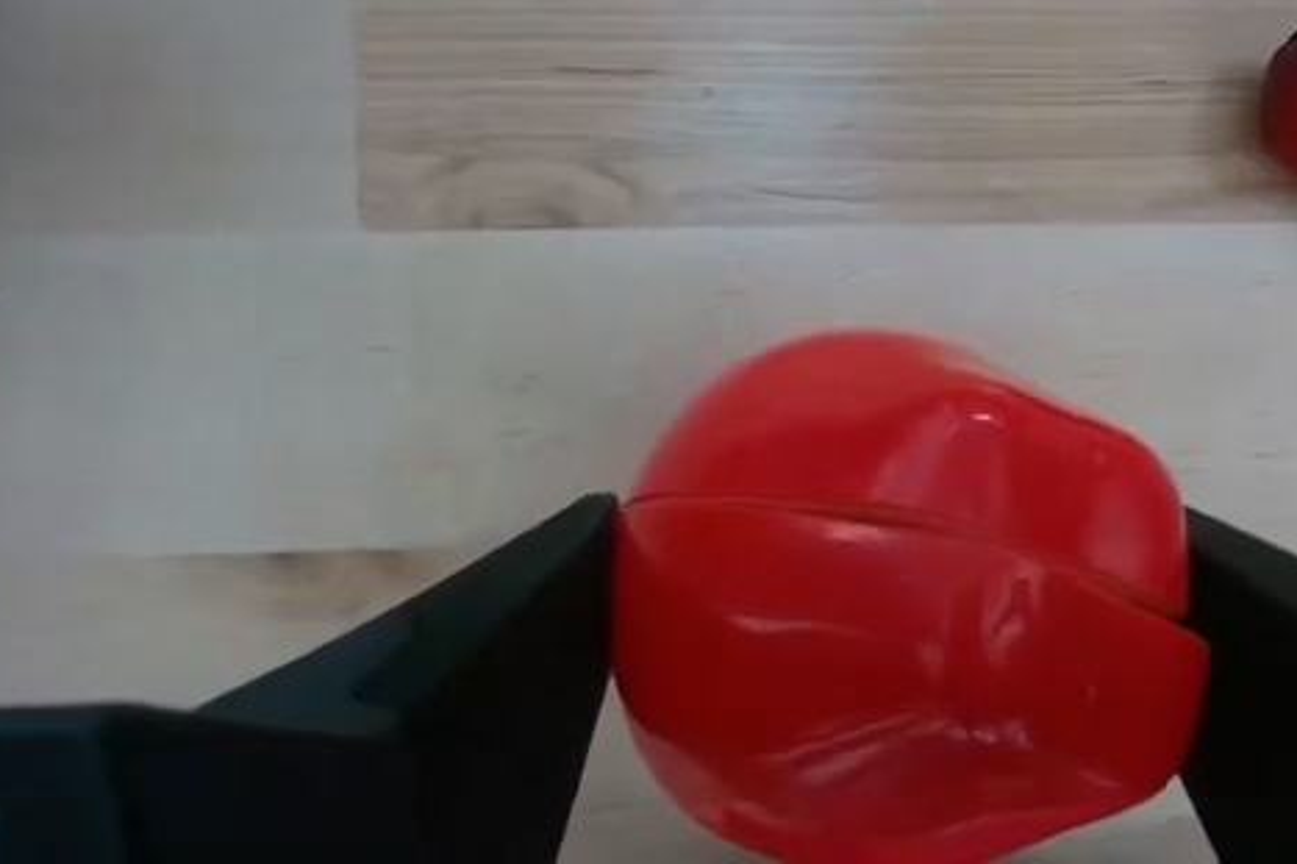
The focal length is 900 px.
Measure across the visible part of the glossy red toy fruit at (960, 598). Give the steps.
Actual size ≈ 5.3 cm
Edge pixels: (615, 598), (1184, 598)
Apparent size = 1184 − 615 = 569 px
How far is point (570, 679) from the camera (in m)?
0.09
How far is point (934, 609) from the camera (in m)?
0.07
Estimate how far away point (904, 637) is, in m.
0.07
